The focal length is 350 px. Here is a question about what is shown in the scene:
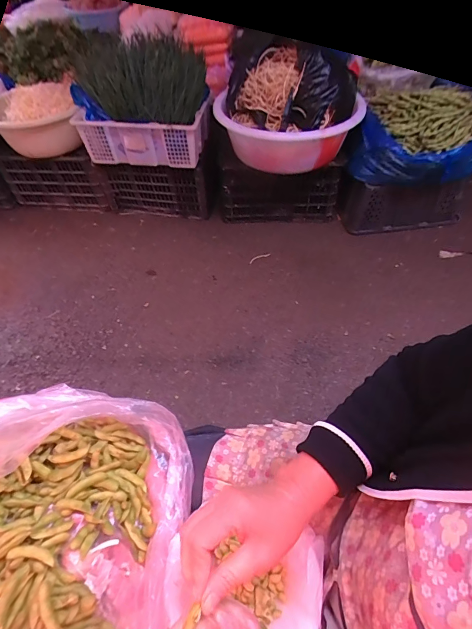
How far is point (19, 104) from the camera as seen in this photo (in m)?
1.42

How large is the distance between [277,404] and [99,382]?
55.7cm

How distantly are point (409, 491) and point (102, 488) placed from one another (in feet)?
1.19

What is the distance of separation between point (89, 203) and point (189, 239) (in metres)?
0.55

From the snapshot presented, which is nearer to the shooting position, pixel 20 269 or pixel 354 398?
pixel 354 398

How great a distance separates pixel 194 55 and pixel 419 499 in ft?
5.12

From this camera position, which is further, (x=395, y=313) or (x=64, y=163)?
(x=64, y=163)

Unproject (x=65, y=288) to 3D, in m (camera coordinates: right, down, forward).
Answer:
(-0.661, -0.102, 1.350)

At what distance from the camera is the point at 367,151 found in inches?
51.28

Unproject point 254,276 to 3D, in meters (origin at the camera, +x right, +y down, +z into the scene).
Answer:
(0.070, -0.142, 1.320)

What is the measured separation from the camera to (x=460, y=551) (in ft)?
0.77

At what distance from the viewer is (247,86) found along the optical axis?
50.86 inches

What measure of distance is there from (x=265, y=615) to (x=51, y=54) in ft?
7.02

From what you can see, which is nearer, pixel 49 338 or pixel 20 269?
pixel 49 338

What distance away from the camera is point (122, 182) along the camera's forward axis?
4.938ft

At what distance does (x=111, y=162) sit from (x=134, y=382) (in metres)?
0.92

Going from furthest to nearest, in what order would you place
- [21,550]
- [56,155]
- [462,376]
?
[56,155]
[21,550]
[462,376]

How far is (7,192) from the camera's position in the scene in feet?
5.44

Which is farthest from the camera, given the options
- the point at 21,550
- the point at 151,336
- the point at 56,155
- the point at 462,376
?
the point at 56,155

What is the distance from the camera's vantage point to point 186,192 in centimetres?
147.1

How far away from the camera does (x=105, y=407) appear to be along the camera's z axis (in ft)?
1.41

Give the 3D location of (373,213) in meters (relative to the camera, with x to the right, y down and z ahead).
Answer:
(0.562, -0.416, 1.428)

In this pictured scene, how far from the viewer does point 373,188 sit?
4.400 ft
